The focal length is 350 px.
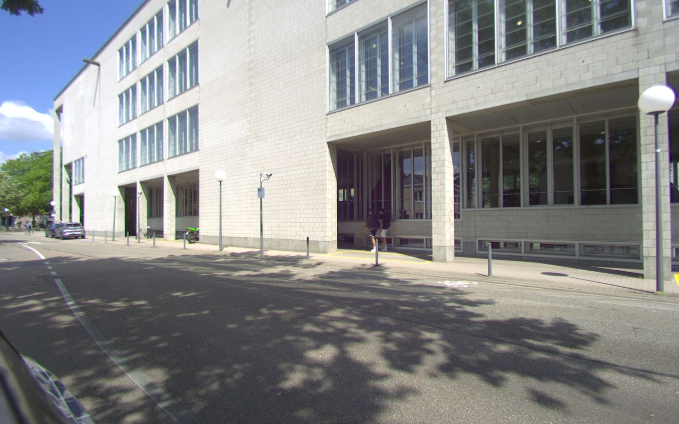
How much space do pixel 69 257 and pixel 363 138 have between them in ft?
45.9

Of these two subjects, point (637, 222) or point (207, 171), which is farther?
point (207, 171)

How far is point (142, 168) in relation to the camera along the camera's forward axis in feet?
95.8

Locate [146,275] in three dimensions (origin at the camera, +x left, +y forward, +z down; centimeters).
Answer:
(523, 985, 175)

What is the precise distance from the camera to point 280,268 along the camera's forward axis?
11.4 m

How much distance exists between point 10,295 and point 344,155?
44.9 feet

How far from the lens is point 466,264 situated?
447 inches

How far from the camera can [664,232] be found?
6777 millimetres

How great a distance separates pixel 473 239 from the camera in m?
13.6

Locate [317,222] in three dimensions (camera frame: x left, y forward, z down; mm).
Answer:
(757, 15582, 506)

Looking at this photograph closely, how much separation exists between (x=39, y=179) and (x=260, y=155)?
60.1 meters

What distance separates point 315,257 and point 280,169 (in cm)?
511

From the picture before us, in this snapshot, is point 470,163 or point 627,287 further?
point 470,163

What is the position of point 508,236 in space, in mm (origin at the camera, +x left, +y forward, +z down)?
(-6310, 12770, 912)

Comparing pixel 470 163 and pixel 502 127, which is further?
pixel 470 163

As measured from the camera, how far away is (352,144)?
15.6 meters

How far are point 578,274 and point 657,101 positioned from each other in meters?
4.30

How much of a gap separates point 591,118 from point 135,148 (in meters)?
33.0

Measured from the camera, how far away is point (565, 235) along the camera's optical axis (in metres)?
11.6

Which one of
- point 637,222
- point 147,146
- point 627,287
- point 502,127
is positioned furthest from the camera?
point 147,146

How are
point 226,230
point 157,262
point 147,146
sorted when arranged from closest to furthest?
point 157,262, point 226,230, point 147,146

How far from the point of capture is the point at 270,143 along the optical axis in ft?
58.8

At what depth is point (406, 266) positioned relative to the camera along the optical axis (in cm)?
1116
